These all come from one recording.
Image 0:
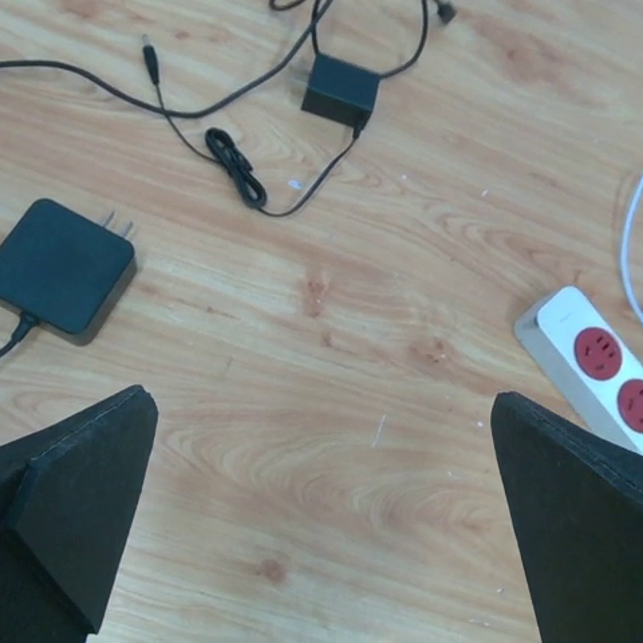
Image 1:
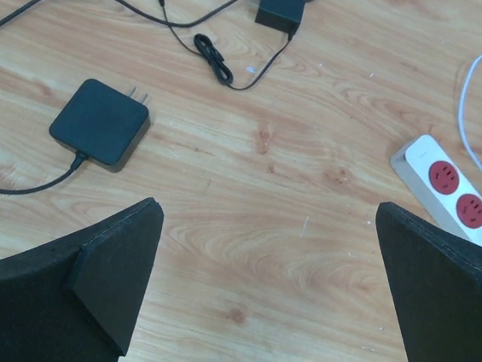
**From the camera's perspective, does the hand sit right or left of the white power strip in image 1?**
left

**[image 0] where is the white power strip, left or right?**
right

